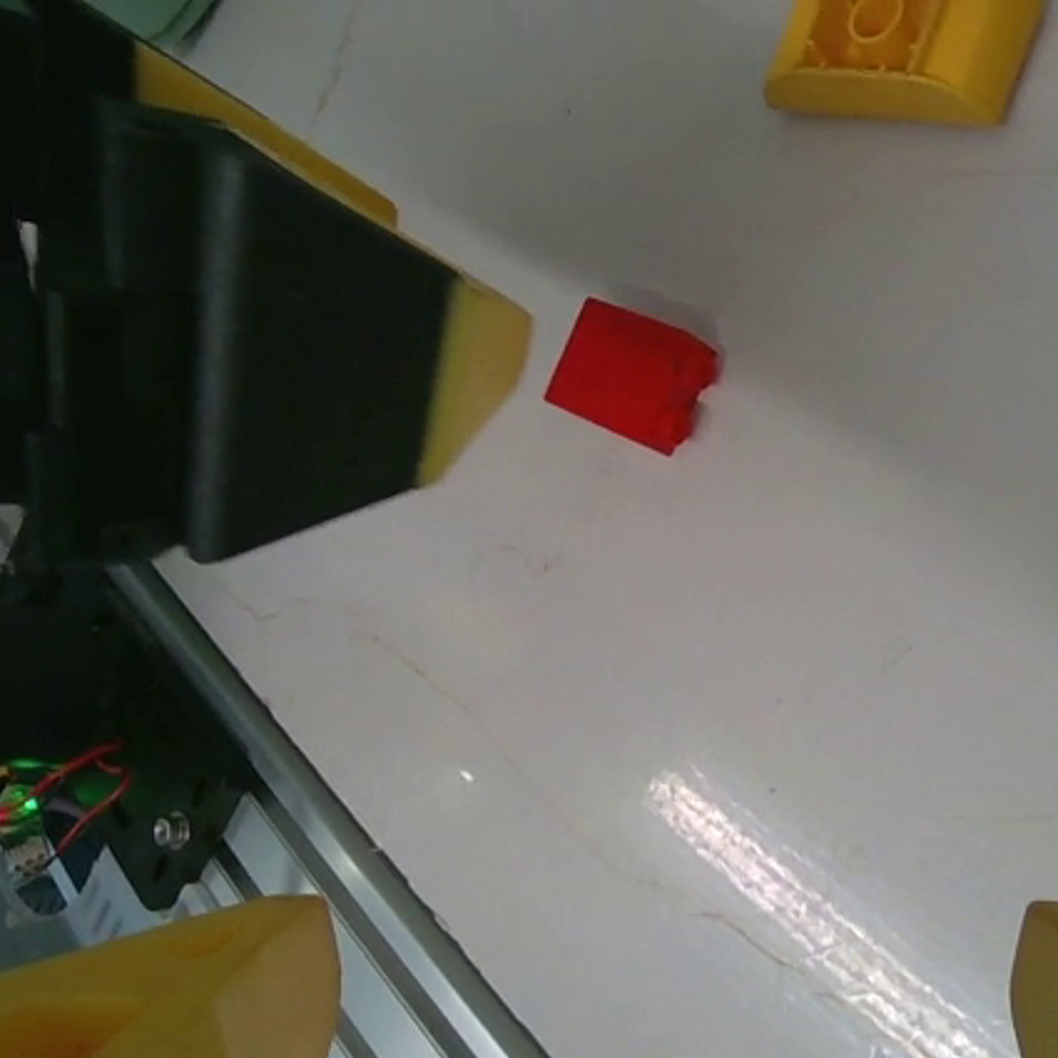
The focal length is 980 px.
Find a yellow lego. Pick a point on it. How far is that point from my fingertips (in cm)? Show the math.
Where the fingertips would meet: at (676, 947), depth ~ 9.4 cm
Yellow lego: at (892, 60), depth ~ 22.8 cm
Forward = object depth - fingertip depth = 22.8 - 9.4 = 13.4 cm
Right of the fingertips ~ 5.3 cm
Down from the fingertips ~ -16.0 cm
Straight-line distance = sqrt(forward**2 + right**2 + down**2) = sqrt(13.4**2 + 5.3**2 + (-16.0)**2) = 21.5 cm
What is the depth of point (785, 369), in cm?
25.4
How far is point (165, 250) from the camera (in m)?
0.126
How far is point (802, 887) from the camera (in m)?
0.234
